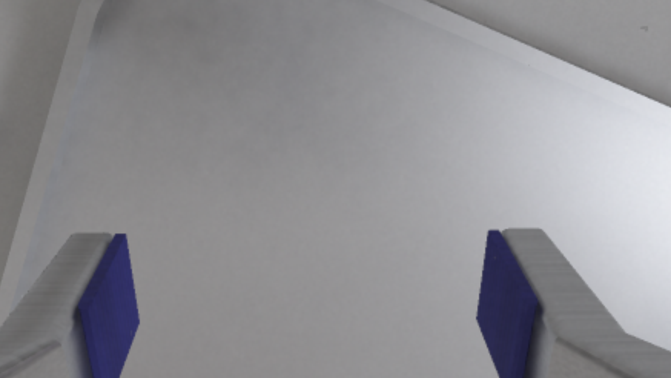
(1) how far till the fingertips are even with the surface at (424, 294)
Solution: 5.8cm
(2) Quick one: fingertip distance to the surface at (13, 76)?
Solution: 10.1cm
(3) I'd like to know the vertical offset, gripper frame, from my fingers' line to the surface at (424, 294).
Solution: 5.1cm down
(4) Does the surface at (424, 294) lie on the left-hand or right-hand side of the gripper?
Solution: right
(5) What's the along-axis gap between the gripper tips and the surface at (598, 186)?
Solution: 6.0cm
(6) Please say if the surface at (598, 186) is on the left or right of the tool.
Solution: right
